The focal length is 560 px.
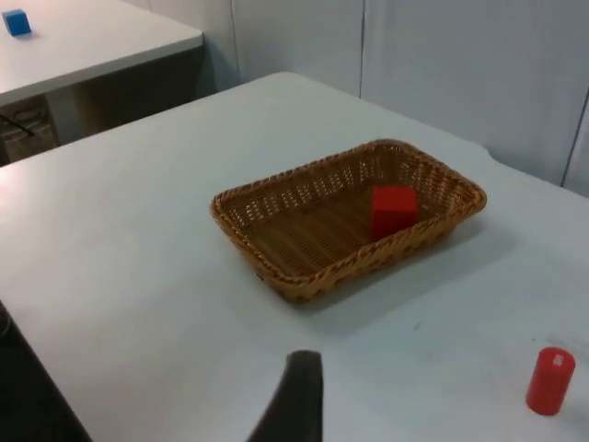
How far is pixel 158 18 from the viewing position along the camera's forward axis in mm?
1410

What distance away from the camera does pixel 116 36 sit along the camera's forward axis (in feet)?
4.263

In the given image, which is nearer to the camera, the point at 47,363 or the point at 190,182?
the point at 47,363

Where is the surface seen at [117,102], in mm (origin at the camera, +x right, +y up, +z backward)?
(-444, 339, -1423)

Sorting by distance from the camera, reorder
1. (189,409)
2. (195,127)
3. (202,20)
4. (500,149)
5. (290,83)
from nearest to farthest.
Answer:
(189,409) → (500,149) → (195,127) → (290,83) → (202,20)

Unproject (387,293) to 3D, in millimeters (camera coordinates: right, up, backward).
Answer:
(104, -62, -620)

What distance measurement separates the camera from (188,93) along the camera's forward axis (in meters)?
1.456

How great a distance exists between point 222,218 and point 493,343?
1.028 ft

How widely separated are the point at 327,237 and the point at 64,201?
0.375 m

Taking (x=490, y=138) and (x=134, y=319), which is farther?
(x=490, y=138)

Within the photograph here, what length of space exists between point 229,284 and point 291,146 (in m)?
0.336

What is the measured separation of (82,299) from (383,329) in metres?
0.329

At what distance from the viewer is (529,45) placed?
756 millimetres

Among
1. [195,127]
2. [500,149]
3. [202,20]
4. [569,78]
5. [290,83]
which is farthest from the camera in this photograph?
[202,20]

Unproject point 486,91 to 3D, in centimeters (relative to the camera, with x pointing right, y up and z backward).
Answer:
(28.4, 21.5, -83.5)

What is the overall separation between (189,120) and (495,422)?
2.330ft

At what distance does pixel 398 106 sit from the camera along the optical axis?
0.976 m

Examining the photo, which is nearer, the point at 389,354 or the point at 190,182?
the point at 389,354

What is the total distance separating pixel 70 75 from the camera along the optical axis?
112.7 centimetres

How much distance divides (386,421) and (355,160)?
14.40 inches

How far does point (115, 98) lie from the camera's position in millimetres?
1413

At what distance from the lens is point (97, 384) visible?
1.734ft

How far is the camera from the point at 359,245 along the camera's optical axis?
0.670m
